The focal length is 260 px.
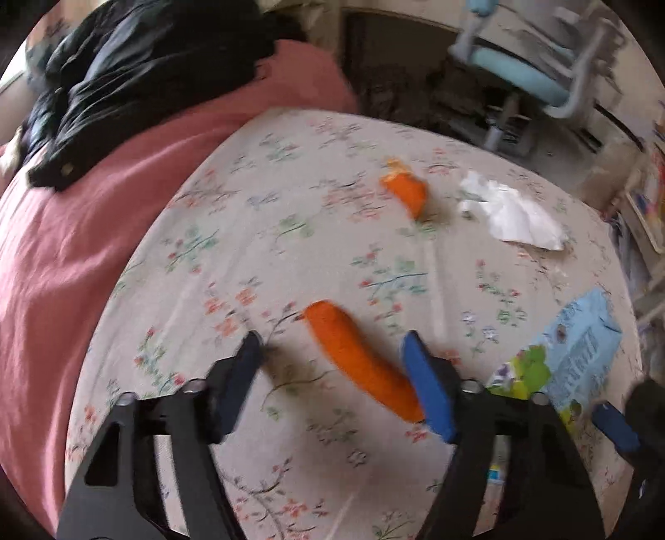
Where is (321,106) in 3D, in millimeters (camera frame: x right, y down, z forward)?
(-15, -270, 360)

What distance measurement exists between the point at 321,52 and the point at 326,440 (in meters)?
0.598

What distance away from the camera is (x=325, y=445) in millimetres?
95

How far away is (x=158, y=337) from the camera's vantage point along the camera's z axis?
11.4cm

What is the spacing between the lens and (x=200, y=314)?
0.405 ft

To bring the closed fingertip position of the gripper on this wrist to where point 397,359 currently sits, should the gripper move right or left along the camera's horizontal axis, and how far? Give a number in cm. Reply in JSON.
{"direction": "right", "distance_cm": 3.4}

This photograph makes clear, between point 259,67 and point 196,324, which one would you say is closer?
point 196,324

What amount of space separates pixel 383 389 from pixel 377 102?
1.225m

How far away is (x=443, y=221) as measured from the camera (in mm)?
169

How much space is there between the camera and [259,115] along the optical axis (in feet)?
0.777

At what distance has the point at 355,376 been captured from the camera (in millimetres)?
102

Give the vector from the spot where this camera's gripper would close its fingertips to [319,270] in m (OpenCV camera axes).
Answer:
(-0.006, -0.035, 0.012)

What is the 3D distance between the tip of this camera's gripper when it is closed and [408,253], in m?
0.069

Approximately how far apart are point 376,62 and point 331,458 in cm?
154.0

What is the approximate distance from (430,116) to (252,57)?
104.3 centimetres

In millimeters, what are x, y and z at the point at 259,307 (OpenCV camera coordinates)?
(-37, 19, 129)

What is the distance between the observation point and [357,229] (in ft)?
0.524

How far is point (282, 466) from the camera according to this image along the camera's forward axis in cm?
8.8

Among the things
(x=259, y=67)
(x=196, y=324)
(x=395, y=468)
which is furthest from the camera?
(x=259, y=67)

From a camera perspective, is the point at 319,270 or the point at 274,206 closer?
the point at 319,270

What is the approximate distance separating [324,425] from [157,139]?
253 mm

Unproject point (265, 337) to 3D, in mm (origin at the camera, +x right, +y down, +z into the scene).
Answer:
(-32, 33, 121)

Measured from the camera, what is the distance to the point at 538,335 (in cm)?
12.4

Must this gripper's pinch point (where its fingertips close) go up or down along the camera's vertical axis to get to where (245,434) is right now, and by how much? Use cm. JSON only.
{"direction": "down", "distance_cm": 4.0}

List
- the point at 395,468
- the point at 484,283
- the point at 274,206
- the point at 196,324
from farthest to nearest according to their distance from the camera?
the point at 274,206
the point at 484,283
the point at 196,324
the point at 395,468

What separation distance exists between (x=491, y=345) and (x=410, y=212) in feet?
0.326

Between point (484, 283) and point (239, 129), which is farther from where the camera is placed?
point (239, 129)
